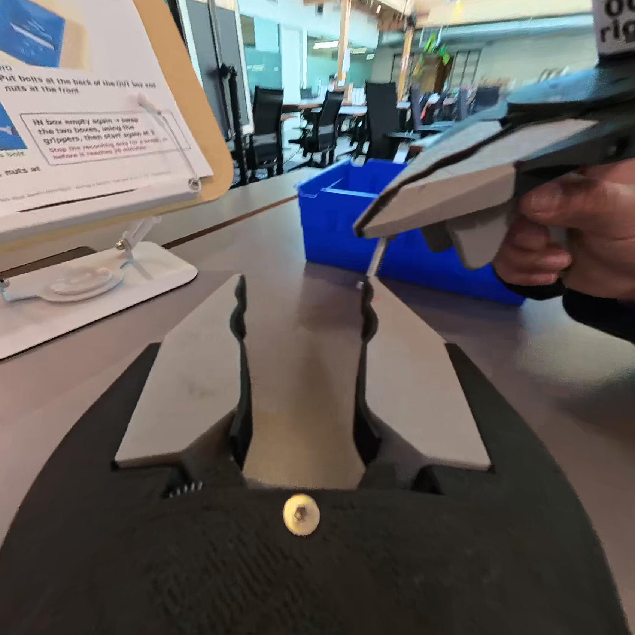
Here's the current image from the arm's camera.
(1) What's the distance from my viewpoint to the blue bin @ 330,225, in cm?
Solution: That's 36.8 cm.
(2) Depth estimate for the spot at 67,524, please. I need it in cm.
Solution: It's 5.2 cm away.
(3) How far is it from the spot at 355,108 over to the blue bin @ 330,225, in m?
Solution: Approximately 4.965 m.
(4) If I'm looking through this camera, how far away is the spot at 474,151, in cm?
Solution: It's about 15.4 cm away.
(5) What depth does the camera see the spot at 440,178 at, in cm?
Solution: 13.4 cm, roughly.
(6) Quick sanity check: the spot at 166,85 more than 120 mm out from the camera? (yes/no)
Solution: Yes.
